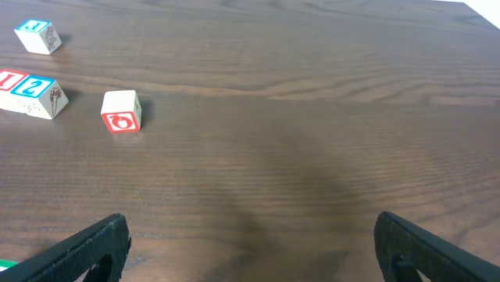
What's the camera's distance to the white block near (x=37, y=34)? In cm, please. No need to be exact. Approximately 31 centimeters
To grab the white block near (x=37, y=34), do I steer left or right? Left
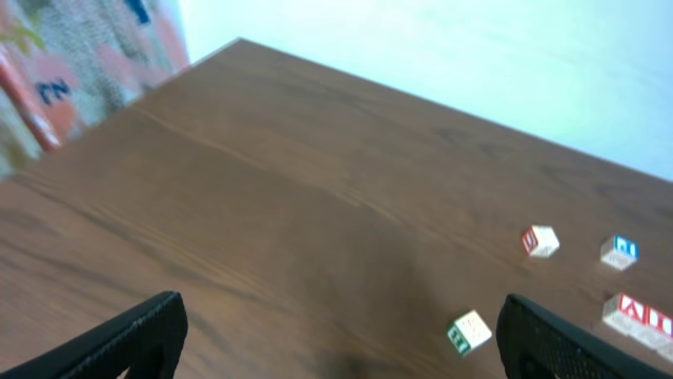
What's the camera's distance to the green-edged cube near (x=468, y=333)? In cm, please. No need to be exact. Approximately 36 centimeters
To grab the green-edged cube near (x=468, y=333), do I steer left or right? Right
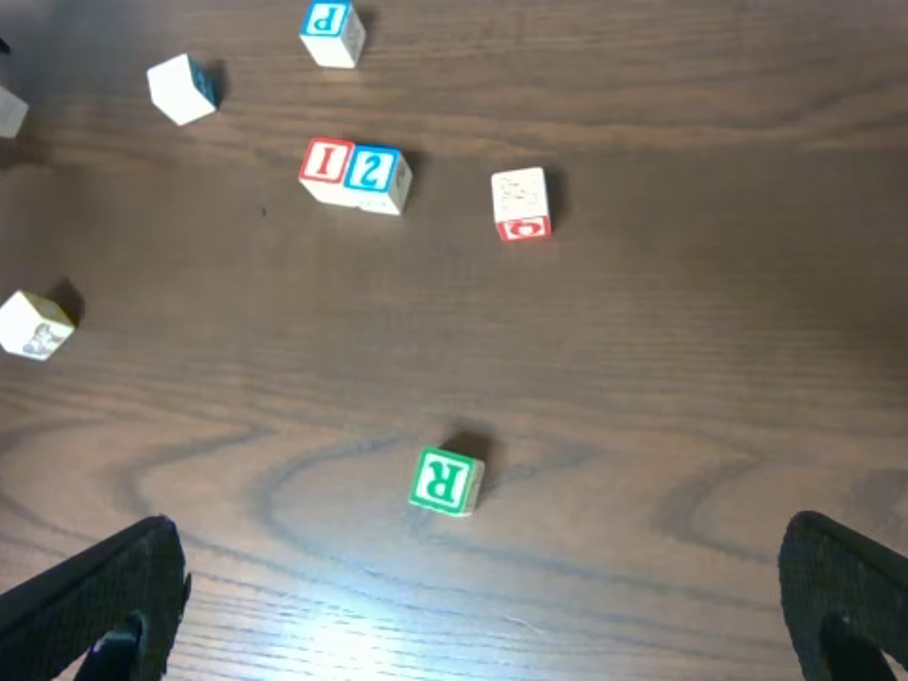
What's the camera's distance to the white block near (x=31, y=324)? In cm, please. No need to be exact. Approximately 39 centimeters
To grab the green-edged cube near (x=447, y=481), do I steer left or right? Left
